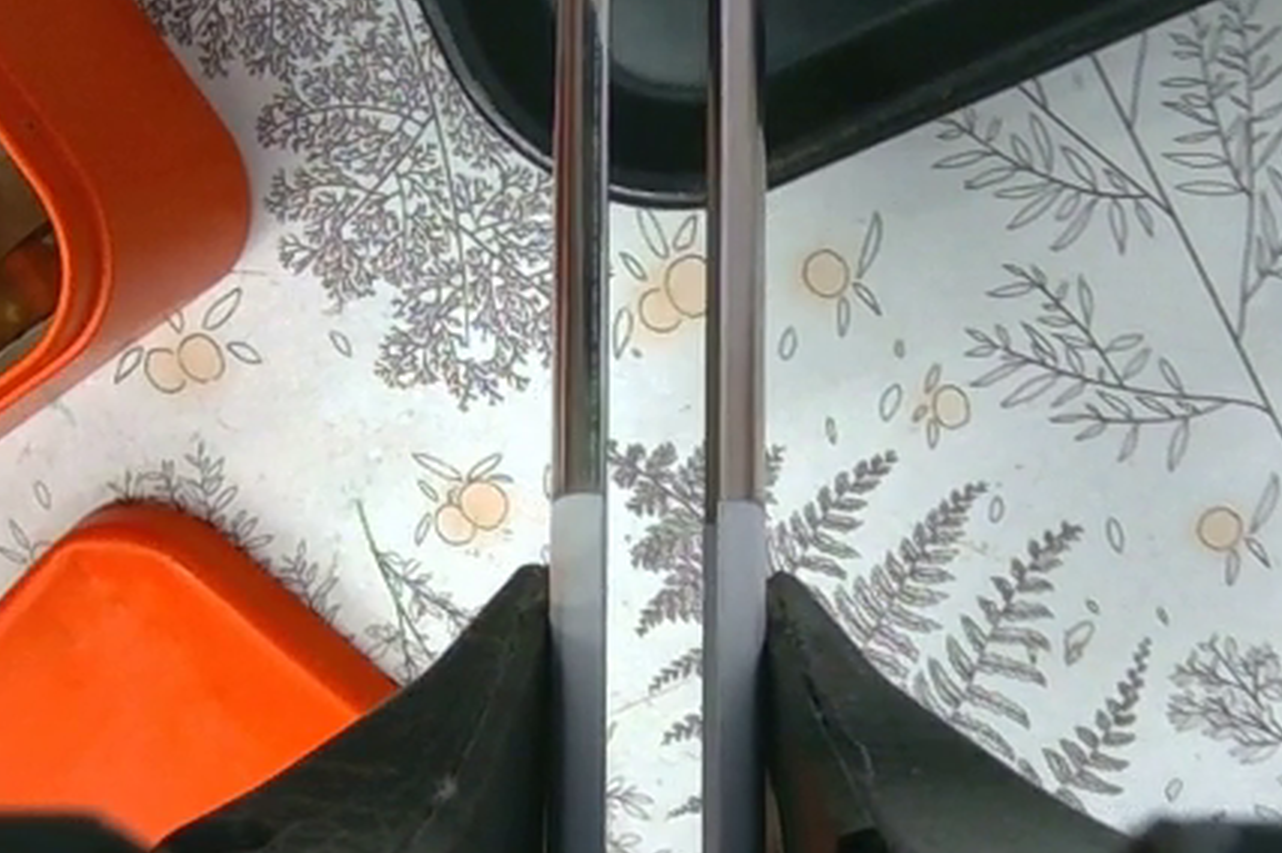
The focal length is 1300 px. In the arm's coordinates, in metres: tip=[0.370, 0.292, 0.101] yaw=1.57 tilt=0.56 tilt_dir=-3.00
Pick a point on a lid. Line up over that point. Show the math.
Lid: at (145, 683)
Going straight down, the gripper lands at: (712, 370)
Error right in the image ≈ -0.115 m
Error up in the image ≈ -0.067 m
Image right, in the arm's axes = (cos(yaw), sin(yaw)) = (cos(1.57), sin(1.57)) = (0.001, 1.000)
Image up, in the arm's axes = (-sin(yaw), cos(yaw)) = (-1.000, 0.001)
Move = error right · image right + error up · image up = -0.115 · (0.001, 1.000) + (-0.067) · (-1.000, 0.001) = (0.067, -0.115) m
Target = tip + move = (0.370, 0.292) + (0.067, -0.115) = (0.437, 0.177) m
Distance to move = √(0.067² + (-0.115)²) = 0.133 m
Lined up before the move (within 0.02 m)? 0.133 ≥ 0.02, so no
